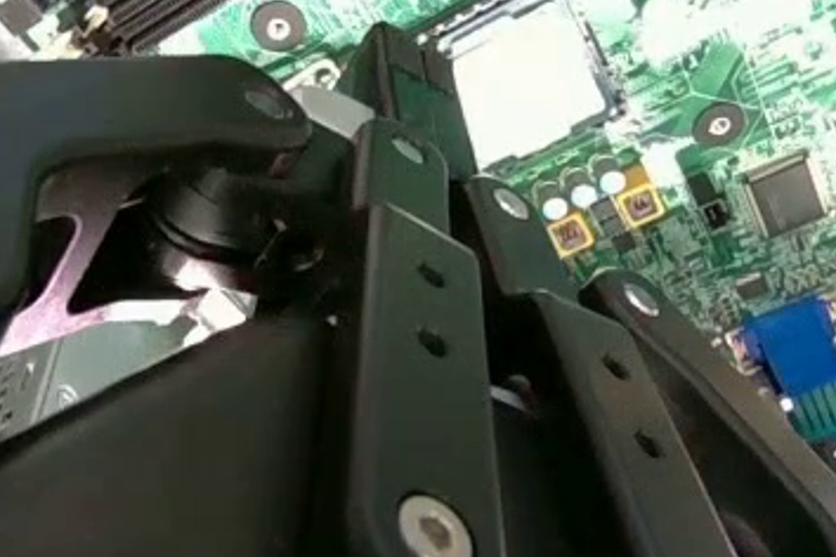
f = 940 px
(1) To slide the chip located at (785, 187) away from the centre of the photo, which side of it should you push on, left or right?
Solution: left
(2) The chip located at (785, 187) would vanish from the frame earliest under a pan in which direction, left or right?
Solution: left
